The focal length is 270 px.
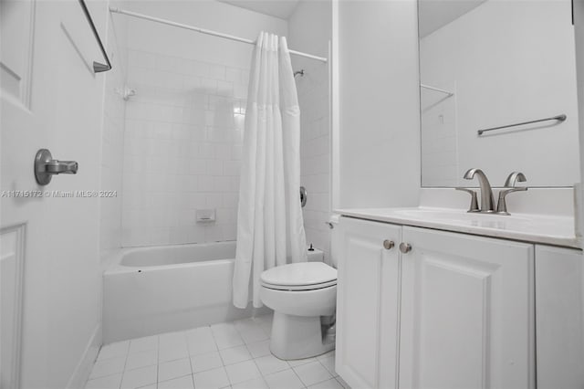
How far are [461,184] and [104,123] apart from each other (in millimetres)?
1823

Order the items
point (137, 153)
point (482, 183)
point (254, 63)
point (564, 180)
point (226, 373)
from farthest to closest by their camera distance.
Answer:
point (137, 153)
point (254, 63)
point (226, 373)
point (482, 183)
point (564, 180)

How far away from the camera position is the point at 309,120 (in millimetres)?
2168

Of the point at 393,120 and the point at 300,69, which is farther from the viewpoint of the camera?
the point at 300,69

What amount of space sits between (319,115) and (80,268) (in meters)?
1.69

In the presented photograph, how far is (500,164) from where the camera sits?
105 centimetres

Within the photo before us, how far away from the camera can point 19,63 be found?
500 mm

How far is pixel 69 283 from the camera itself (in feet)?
3.09

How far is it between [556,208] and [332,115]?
50.7 inches

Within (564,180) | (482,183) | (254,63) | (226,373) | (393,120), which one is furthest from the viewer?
(254,63)

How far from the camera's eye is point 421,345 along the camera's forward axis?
757 millimetres

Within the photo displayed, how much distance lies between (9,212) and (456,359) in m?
0.99

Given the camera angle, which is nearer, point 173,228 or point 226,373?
point 226,373

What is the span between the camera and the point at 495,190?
3.44ft

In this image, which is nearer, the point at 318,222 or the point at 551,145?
the point at 551,145

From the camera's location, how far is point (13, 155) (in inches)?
18.5

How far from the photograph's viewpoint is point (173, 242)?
7.37 ft

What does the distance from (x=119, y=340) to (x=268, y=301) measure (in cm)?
93

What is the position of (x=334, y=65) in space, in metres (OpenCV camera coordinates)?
(0.30, -0.91, 1.87)

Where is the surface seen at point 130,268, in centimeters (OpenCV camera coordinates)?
(-96, 44, 157)

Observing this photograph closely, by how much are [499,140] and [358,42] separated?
110 centimetres

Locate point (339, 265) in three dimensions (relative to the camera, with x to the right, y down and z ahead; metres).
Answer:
(0.20, 0.30, 1.12)

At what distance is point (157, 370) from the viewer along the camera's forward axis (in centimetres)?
128
